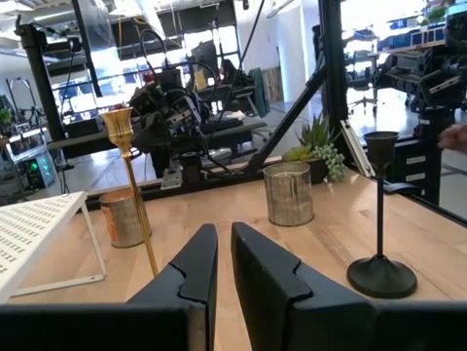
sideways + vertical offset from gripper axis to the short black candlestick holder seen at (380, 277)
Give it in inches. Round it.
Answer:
Move 8 inches to the right and 7 inches down.
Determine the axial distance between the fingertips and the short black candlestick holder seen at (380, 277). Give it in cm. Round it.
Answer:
20 centimeters along the approach axis.
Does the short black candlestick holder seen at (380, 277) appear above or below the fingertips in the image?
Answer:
In the image, the short black candlestick holder seen at (380, 277) is below the fingertips.
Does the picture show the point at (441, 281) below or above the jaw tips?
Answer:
The point at (441, 281) appears below the jaw tips in the picture.
